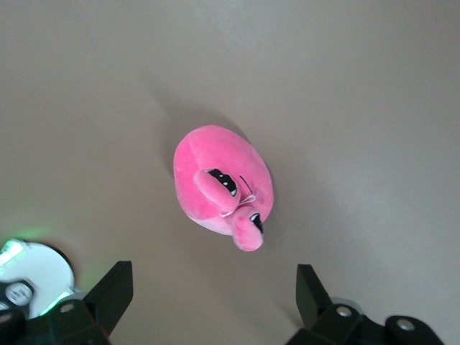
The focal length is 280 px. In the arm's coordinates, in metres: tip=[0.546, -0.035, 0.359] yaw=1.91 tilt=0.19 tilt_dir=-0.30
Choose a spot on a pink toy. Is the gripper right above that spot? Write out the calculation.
Pink toy: at (223, 181)
Spot straight below the gripper: (240, 193)
Error right in the image ~ -0.019 m
Error up in the image ~ 0.015 m
Image right, in the arm's axes = (cos(yaw), sin(yaw)) = (cos(1.91), sin(1.91)) = (-0.333, 0.943)
Image up, in the arm's axes = (-sin(yaw), cos(yaw)) = (-0.943, -0.333)
Move = error right * image right + error up * image up = -0.019 * (-0.333, 0.943) + 0.015 * (-0.943, -0.333) = (-0.008, -0.023) m
New position = tip + move = (0.546, -0.035) + (-0.008, -0.023) = (0.538, -0.058) m
Length of the move = sqrt((-0.008)**2 + (-0.023)**2) = 0.024 m
Lined up (within 0.02 m)? 0.024 >= 0.02, so no
